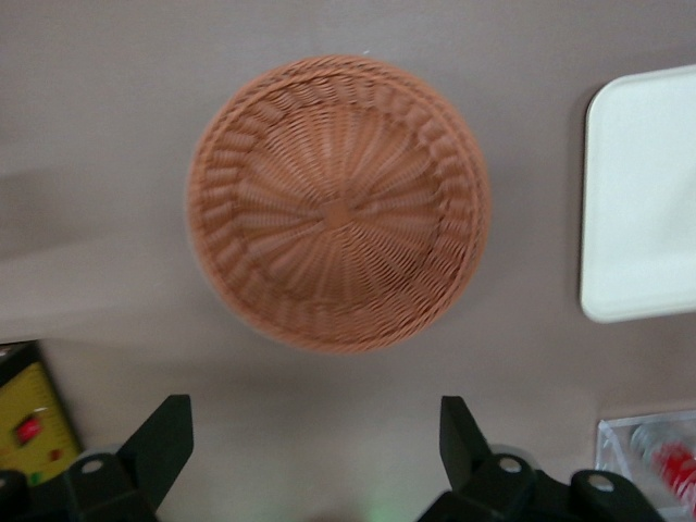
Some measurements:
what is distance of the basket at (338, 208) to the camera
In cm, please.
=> 44.9 centimetres
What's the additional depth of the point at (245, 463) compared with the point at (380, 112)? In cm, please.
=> 17.7 centimetres
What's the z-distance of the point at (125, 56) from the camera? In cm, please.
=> 41.0 centimetres
